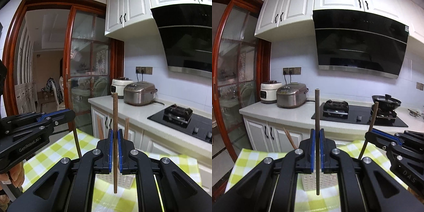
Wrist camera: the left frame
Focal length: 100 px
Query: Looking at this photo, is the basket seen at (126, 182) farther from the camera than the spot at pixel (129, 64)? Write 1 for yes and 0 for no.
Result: 0
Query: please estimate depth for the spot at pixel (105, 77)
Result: 149 centimetres.
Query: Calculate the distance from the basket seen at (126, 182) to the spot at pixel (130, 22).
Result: 120 centimetres.
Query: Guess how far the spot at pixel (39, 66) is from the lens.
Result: 405 centimetres.
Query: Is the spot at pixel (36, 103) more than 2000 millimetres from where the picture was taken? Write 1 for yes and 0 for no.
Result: 1
